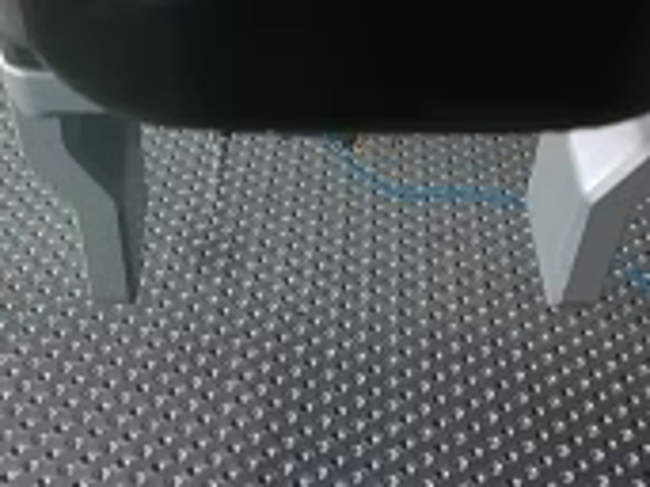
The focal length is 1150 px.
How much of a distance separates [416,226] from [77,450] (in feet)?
1.060

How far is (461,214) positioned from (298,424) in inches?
10.19

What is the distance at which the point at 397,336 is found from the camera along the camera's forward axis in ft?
2.486

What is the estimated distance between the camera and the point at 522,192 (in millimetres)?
910

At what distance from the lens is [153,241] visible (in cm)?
81.1

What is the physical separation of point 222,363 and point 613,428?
0.240 metres

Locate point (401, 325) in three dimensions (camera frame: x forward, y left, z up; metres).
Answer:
(0.767, -0.050, -0.054)

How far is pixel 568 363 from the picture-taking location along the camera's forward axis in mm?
754

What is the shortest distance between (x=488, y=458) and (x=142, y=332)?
228mm

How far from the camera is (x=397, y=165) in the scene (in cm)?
92.3

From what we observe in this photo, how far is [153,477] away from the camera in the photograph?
2.096 feet

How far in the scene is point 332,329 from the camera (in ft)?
2.478

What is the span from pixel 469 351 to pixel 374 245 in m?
0.122

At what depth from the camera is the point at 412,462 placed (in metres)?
0.670

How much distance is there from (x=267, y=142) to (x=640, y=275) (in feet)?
0.999

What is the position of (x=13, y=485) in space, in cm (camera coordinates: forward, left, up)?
(62.4, 17.0, -13.1)

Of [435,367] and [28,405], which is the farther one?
[435,367]

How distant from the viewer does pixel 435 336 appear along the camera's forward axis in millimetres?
762

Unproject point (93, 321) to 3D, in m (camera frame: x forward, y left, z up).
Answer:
(0.737, 0.149, -0.050)
